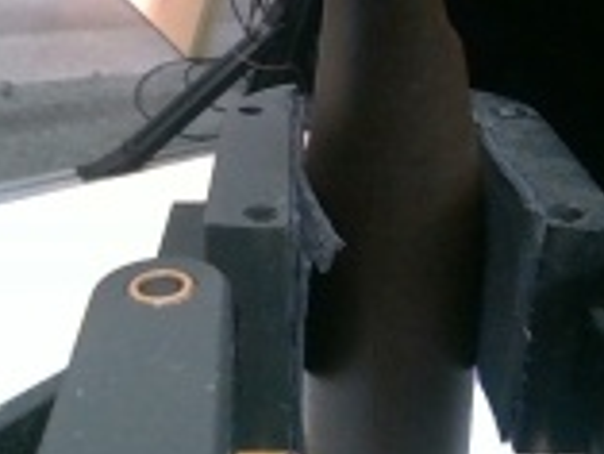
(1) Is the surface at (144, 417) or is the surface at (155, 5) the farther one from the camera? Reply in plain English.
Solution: Of the surface at (144, 417) and the surface at (155, 5), the one with the larger depth is the surface at (155, 5).
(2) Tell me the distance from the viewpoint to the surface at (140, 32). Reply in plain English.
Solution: The camera is separated from the surface at (140, 32) by 192 cm.
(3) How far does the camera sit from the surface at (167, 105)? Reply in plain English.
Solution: Judging by eye, the surface at (167, 105) is 156 cm from the camera.
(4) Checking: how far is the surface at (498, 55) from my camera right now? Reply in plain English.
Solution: The surface at (498, 55) is at a depth of 127 cm.
